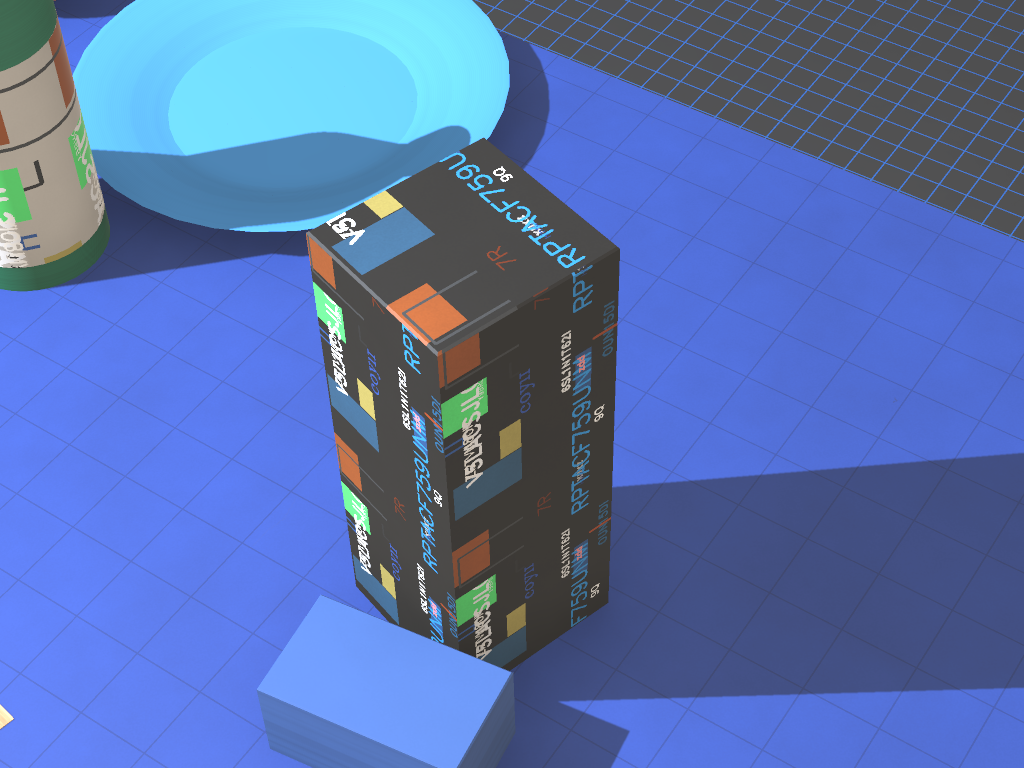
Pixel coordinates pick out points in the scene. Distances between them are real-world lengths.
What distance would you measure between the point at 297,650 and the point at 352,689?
0.026m

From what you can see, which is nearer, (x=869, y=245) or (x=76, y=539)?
(x=76, y=539)

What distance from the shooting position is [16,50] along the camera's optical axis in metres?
0.745

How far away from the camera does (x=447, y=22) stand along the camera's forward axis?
0.937 m

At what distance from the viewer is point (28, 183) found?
0.791 metres

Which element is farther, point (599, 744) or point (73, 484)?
point (73, 484)

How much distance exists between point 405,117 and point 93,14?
0.192 metres

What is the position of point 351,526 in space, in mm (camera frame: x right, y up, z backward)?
(-60, -53, -689)

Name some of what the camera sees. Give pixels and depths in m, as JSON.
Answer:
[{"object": "plate", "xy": [284, 103], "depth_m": 0.913}, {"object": "block", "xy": [383, 697], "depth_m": 0.641}]

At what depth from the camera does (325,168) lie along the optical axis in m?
0.881

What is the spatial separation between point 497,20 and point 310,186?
1.116 meters

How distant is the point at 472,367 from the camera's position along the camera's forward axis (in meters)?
0.558

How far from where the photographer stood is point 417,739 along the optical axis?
629 mm

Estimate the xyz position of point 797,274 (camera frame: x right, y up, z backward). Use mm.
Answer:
(129, 50, -832)

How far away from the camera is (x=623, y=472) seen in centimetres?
75.8

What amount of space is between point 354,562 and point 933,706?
0.735ft

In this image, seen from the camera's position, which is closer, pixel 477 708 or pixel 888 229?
pixel 477 708

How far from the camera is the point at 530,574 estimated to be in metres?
0.660
